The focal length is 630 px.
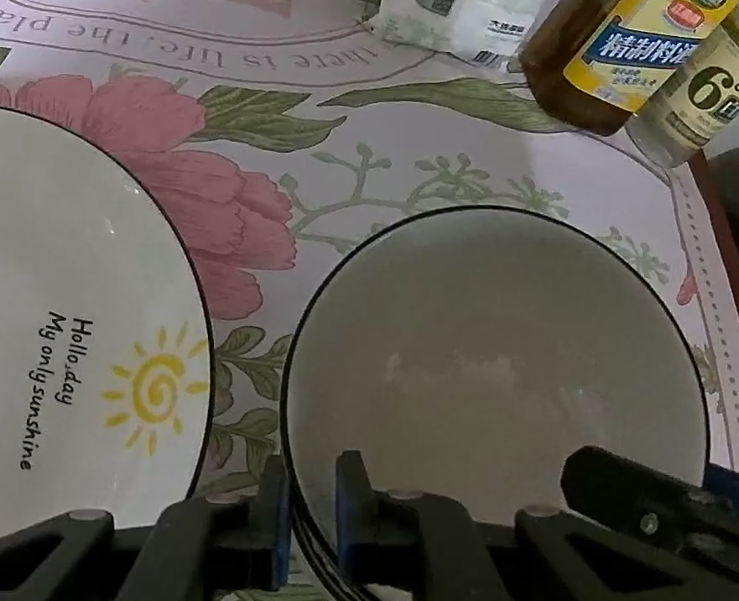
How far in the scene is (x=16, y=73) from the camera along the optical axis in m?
0.266

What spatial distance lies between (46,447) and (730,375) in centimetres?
41.4

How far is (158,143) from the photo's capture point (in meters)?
0.280

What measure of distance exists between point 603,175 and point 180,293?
1.077ft

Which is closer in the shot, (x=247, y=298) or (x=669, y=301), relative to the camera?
(x=247, y=298)

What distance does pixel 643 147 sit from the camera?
0.456 meters

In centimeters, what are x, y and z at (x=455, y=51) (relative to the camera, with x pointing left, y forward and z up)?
(-5.9, 38.6, 16.2)

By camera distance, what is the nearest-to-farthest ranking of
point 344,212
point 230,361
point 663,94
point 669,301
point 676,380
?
1. point 676,380
2. point 230,361
3. point 344,212
4. point 669,301
5. point 663,94

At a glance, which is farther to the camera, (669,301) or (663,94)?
(663,94)

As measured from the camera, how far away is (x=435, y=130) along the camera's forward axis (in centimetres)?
36.0

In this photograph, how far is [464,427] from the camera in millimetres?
184

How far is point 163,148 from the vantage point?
280mm

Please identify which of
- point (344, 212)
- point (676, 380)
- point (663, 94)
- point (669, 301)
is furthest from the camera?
point (663, 94)

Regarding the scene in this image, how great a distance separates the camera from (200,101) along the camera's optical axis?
303 millimetres

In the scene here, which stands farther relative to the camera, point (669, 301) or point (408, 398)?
point (669, 301)

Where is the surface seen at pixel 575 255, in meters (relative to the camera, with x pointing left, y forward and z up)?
(-0.061, 0.178, 0.013)

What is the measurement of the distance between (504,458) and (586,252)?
0.217 ft

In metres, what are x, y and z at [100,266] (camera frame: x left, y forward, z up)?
(0.094, 0.205, 0.013)

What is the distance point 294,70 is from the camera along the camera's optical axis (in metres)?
0.340

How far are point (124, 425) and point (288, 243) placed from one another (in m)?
0.124

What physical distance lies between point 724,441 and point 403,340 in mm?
294

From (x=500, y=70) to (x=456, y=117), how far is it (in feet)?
0.257

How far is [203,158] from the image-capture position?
0.287 meters
